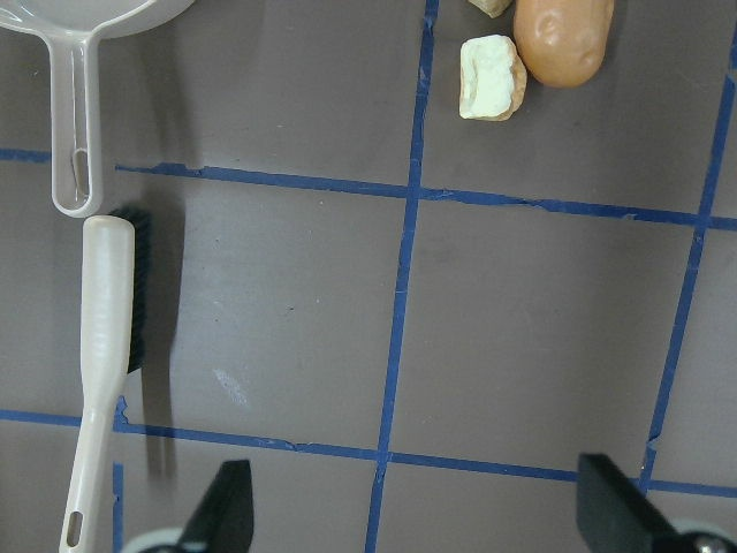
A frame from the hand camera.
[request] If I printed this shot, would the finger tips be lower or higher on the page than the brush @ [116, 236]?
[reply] Lower.
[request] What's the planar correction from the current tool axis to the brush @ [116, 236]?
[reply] Left by 203 millimeters, up by 60 millimeters.
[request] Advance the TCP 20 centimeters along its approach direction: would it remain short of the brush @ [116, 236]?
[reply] Yep.
